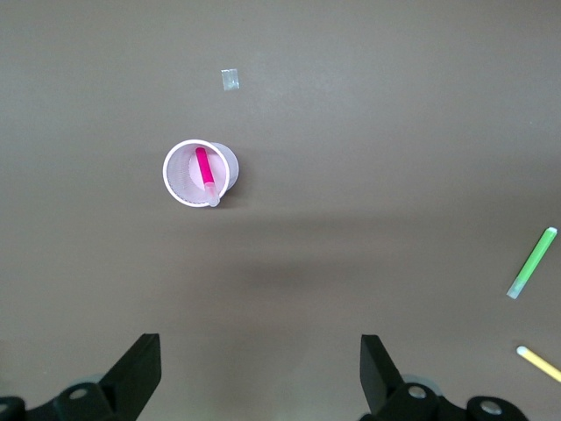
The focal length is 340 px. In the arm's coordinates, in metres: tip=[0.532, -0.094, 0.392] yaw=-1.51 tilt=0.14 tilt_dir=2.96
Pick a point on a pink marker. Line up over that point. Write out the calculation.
Pink marker: at (213, 199)
Spot straight below the gripper: (285, 197)
Error right in the image ≈ -0.091 m
Error up in the image ≈ 0.019 m
Image right, in the arm's axes = (cos(yaw), sin(yaw)) = (cos(-1.51), sin(-1.51)) = (0.061, -0.998)
Image up, in the arm's axes = (-sin(yaw), cos(yaw)) = (0.998, 0.061)
Move = error right × image right + error up × image up = -0.091 × (0.061, -0.998) + 0.019 × (0.998, 0.061) = (0.013, 0.092) m
Target = tip + move = (0.532, -0.094) + (0.013, 0.092) = (0.545, -0.002) m
Distance to move = √(0.013² + 0.092²) = 0.093 m
Already lined up (within 0.02 m)? 0.093 ≥ 0.02, so no
